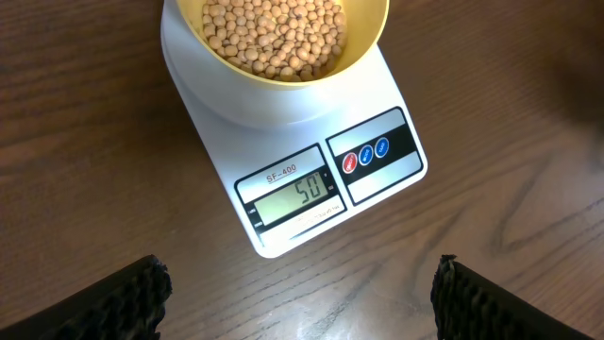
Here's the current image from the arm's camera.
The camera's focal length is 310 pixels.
I'm aiming for the beans at (274, 34): left or right from here? Left
how much do i slide the jaws over and up or down so they're lined up on the bowl at (371, 38) 4.0 cm to the right, 6.3 cm up
Which way to the scale at (282, 142) from the tool tip, left or right? Left
Tell me how much farther the gripper must advance to line up with the beans at (274, 34). 14.6 cm
Robot self-check: advance 30 cm in gripper direction; still short of the bowl at (371, 38)? Yes or no? No
